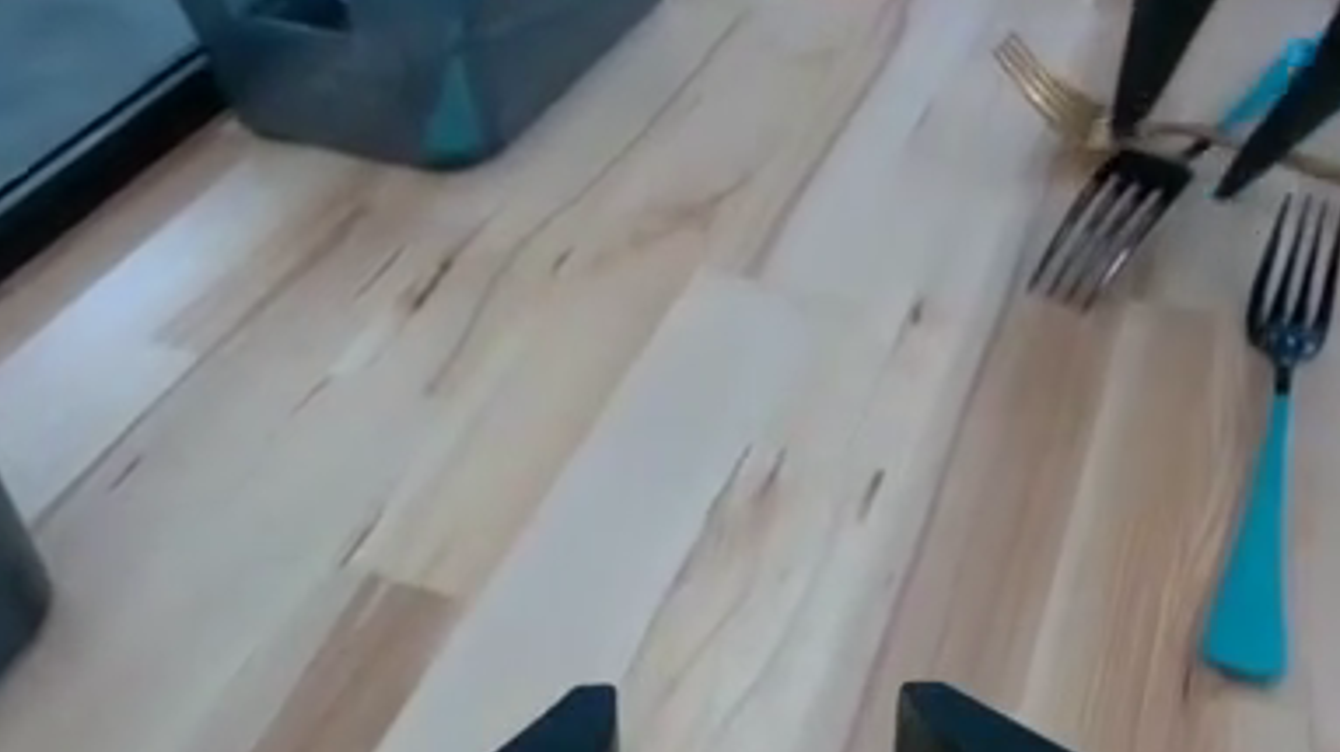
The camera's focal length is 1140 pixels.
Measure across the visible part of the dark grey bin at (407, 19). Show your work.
Actual span: about 16.6 cm
Edge pixels: (197, 33), (624, 33)
Apparent span = 624 - 197 = 427 px
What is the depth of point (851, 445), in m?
0.310
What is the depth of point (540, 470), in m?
0.312
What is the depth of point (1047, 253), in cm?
36.1
